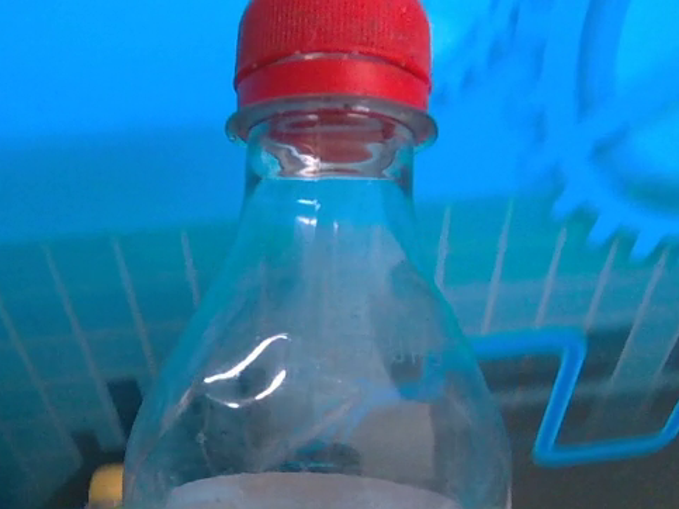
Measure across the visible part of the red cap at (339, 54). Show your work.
Actual size ≈ 2.7 cm
Edge pixels: (238, 54), (429, 54)
Size in pixels = 429 - 238 = 191 px
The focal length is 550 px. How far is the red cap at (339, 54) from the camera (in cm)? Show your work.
Distance from the camera = focal length · actual size / size in pixels = 550 · 2.7 / 191 = 7.8 cm
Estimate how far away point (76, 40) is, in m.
0.238
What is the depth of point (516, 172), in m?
0.303
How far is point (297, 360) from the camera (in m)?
0.068
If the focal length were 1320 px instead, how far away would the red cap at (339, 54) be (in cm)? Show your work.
Distance from the camera = focal length · actual size / size in pixels = 1320 · 2.7 / 191 = 18.7 cm
